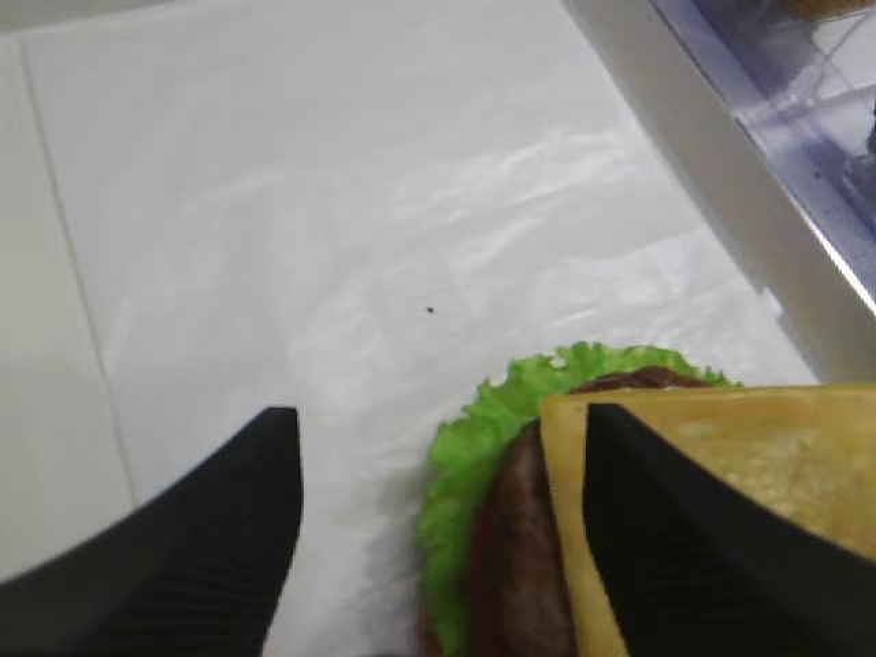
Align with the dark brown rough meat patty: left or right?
right

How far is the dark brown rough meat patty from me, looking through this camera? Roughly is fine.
139mm

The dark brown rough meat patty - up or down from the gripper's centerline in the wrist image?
down

